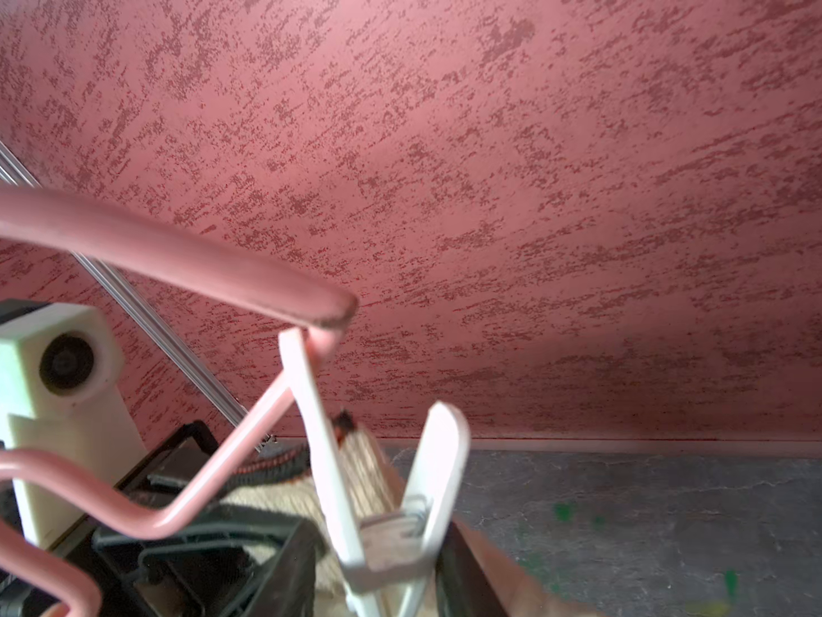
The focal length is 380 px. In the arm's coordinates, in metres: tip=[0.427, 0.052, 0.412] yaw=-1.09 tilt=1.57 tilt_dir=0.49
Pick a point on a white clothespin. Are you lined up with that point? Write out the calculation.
White clothespin: pixel (386, 549)
Spot straight below the gripper: (376, 545)
Error right in the picture ~ 0.008 m
Error up in the picture ~ -0.010 m
Picture right, in the arm's axes = (cos(yaw), sin(yaw)) = (cos(-1.09), sin(-1.09)) = (0.462, -0.887)
Picture up, in the arm's axes = (-sin(yaw), cos(yaw)) = (0.887, 0.462)
Move = error right * picture right + error up * picture up = 0.008 * (0.462, -0.887) + (-0.010) * (0.887, 0.462) = (-0.005, -0.012) m
New position = tip + move = (0.427, 0.052) + (-0.005, -0.012) = (0.422, 0.040) m
Length of the move = sqrt((-0.005)**2 + (-0.012)**2) = 0.013 m
Lined up (within 0.02 m)? 0.013 < 0.02, so yes
